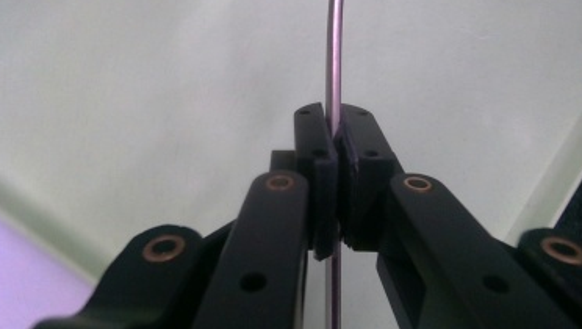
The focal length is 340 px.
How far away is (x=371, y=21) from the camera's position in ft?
0.541

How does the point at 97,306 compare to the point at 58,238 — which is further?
the point at 58,238

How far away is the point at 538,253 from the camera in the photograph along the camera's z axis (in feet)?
0.196

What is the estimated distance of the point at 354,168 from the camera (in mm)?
80

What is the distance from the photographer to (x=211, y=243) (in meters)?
0.068

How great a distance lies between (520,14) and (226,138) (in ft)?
0.565

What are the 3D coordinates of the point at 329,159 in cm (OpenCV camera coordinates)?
(0.9, -0.1, 8.2)

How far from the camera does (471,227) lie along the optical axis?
0.209 feet

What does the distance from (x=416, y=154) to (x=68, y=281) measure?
0.161 m

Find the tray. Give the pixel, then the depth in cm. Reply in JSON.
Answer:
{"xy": [171, 79], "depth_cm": 14.8}

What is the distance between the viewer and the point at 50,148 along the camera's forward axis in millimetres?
138

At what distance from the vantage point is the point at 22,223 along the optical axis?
0.423 feet

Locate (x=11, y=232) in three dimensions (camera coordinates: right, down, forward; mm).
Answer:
(-110, 27, 137)

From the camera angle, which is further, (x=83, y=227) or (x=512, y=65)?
(x=512, y=65)

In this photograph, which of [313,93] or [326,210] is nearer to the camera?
[326,210]

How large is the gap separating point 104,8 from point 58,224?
0.091 m

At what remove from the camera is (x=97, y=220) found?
5.44 inches

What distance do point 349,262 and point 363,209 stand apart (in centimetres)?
7.8
